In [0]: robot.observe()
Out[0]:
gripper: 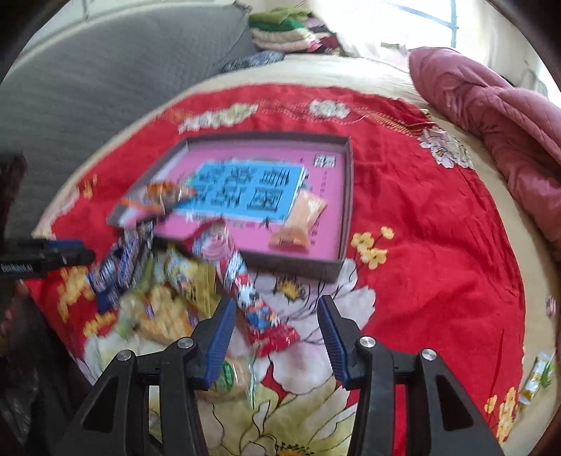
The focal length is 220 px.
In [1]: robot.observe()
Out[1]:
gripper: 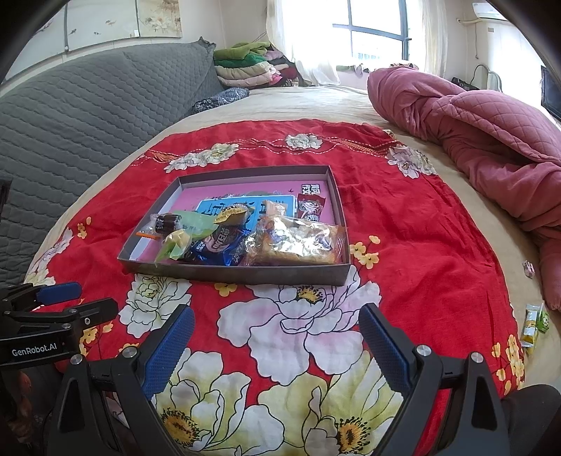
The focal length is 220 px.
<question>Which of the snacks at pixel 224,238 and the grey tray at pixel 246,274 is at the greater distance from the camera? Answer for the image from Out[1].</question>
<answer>The snacks</answer>
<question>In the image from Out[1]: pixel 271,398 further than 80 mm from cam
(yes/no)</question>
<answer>Yes</answer>
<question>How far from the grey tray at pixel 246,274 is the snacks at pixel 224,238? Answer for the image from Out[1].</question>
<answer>60 mm</answer>
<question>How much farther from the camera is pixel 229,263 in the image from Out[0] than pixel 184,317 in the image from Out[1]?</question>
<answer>56 mm</answer>
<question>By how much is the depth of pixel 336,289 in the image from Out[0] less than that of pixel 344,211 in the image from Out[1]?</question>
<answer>129 mm</answer>
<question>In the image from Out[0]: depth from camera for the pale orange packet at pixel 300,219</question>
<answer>200 mm</answer>
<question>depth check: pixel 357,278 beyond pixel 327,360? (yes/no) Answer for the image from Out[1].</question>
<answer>Yes</answer>
